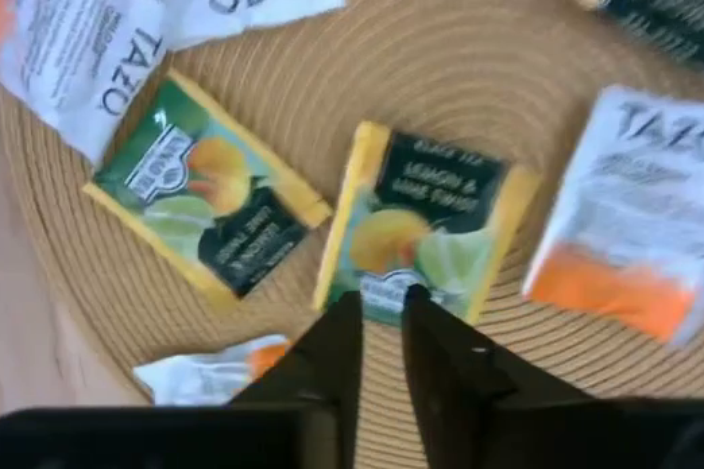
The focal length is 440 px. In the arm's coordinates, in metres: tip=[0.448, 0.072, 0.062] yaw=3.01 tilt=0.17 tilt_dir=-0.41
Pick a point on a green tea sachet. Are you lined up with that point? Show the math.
Green tea sachet: pixel (434, 200)
Spot straight below the gripper: (403, 238)
Gap right in the picture ≈ 0.011 m
Gap up in the picture ≈ 0.016 m
Picture right, in the arm's axes = (cos(yaw), sin(yaw)) = (cos(3.01), sin(3.01)) = (-0.991, 0.131)
Picture up, in the arm's axes = (-sin(yaw), cos(yaw)) = (-0.131, -0.991)
Move = gap right × picture right + gap up × picture up = 0.011 × (-0.991, 0.131) + 0.016 × (-0.131, -0.991) = (-0.013, -0.014) m
Target = tip + move = (0.448, 0.072) + (-0.013, -0.014) = (0.435, 0.058) m
Length of the move = √((-0.013)² + (-0.014)²) = 0.019 m
Lined up (within 0.02 m)? 0.019 < 0.02, so yes
